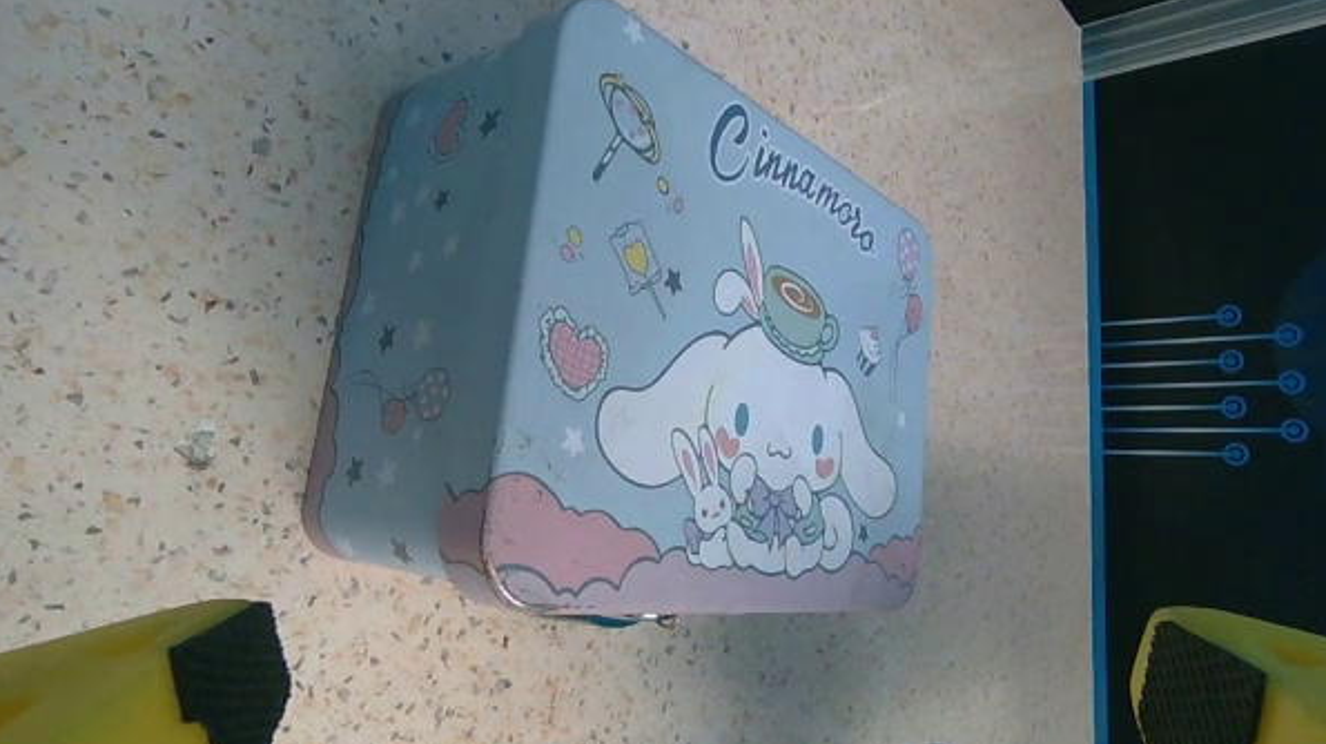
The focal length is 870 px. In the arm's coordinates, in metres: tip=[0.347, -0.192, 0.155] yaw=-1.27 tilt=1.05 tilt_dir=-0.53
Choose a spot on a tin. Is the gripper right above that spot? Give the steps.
Tin: at (647, 310)
Spot straight below the gripper: (171, 556)
Gap right in the picture ≈ 0.064 m
Gap up in the picture ≈ 0.054 m
Picture right, in the arm's axes = (cos(yaw), sin(yaw)) = (cos(-1.27), sin(-1.27)) = (0.296, -0.955)
Picture up, in the arm's axes = (-sin(yaw), cos(yaw)) = (0.955, 0.296)
Move = gap right * picture right + gap up * picture up = 0.064 * (0.296, -0.955) + 0.054 * (0.955, 0.296) = (0.071, -0.045) m
Goal = tip + move = (0.347, -0.192) + (0.071, -0.045) = (0.418, -0.237) m
Length of the move = sqrt(0.071^2 + (-0.045)^2) = 0.084 m
Lined up (within 0.02 m)? 0.084 >= 0.02, so no
